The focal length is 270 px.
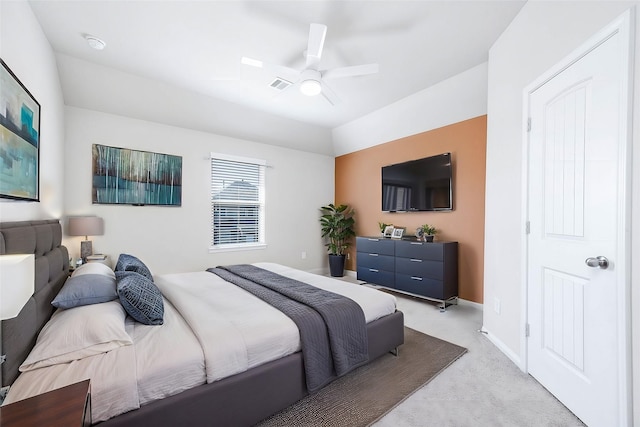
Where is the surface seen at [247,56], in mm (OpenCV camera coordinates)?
(-762, -1650, 2854)

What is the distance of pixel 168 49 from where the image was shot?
2.71 metres

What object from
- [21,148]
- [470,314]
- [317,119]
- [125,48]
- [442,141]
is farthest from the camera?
[317,119]

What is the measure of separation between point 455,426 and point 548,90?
2.28 metres

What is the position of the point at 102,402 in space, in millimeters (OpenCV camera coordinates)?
(-914, 794, 1141)

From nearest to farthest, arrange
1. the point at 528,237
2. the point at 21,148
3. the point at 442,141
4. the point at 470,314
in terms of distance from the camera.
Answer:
the point at 21,148, the point at 528,237, the point at 470,314, the point at 442,141

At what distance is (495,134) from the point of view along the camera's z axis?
262 centimetres

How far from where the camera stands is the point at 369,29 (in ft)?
8.04

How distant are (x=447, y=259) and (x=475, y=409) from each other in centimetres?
211

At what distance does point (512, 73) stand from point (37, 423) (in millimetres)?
3493

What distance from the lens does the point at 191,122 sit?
397 centimetres

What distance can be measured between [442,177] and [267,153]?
2954 mm

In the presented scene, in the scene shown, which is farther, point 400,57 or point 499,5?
point 400,57

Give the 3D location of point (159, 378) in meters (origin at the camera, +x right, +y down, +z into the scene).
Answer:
(-0.76, 0.78, 1.29)

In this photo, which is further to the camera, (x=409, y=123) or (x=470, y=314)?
(x=409, y=123)

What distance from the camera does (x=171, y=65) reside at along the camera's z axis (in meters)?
3.00

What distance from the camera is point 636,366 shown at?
1.27 metres

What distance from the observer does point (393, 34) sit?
99.0 inches

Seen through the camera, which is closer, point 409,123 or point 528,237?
point 528,237

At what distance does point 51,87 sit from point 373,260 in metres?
4.40

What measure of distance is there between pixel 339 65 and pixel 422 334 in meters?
3.05

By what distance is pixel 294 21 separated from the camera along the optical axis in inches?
92.3

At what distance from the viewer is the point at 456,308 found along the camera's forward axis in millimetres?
3627
